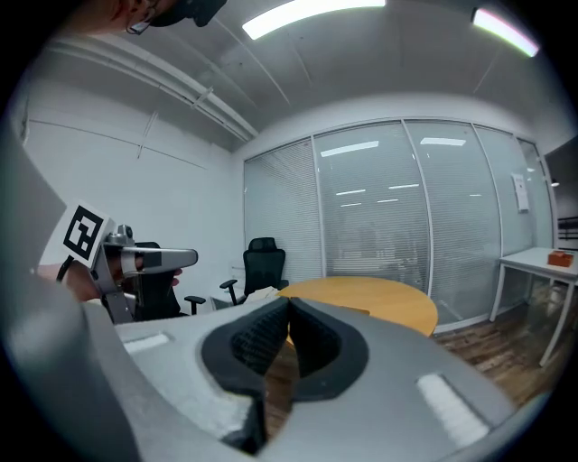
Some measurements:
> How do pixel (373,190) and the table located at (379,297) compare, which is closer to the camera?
The closer one is the table located at (379,297).
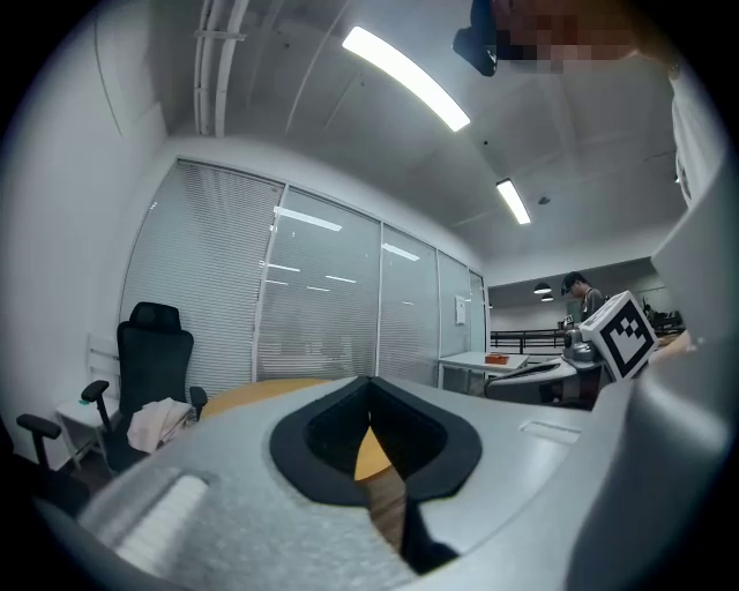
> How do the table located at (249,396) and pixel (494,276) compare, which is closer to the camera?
The closer one is the table located at (249,396).
